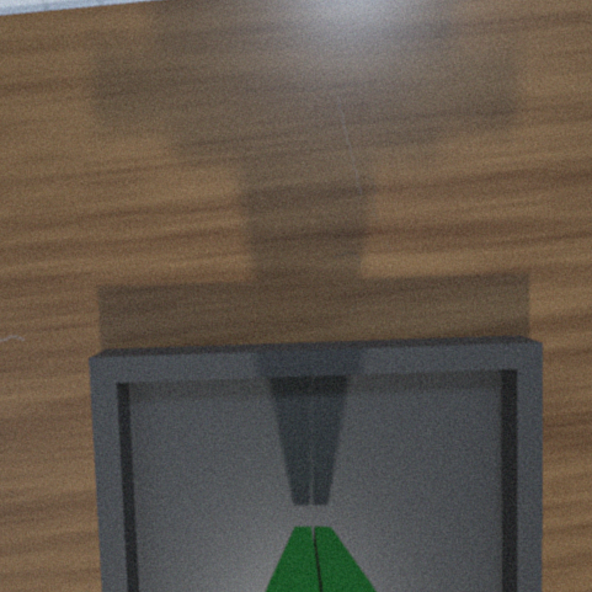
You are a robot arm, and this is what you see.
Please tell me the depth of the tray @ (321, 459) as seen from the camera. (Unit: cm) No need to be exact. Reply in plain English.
About 15 cm from the camera.

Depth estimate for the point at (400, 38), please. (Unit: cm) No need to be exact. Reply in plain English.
Roughly 14 cm.

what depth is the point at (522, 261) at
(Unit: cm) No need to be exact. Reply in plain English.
Looks like 15 cm.

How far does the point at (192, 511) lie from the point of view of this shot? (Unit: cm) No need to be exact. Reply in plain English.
Approximately 15 cm.

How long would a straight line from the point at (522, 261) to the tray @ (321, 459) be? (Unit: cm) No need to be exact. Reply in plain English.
Roughly 9 cm in a straight line.

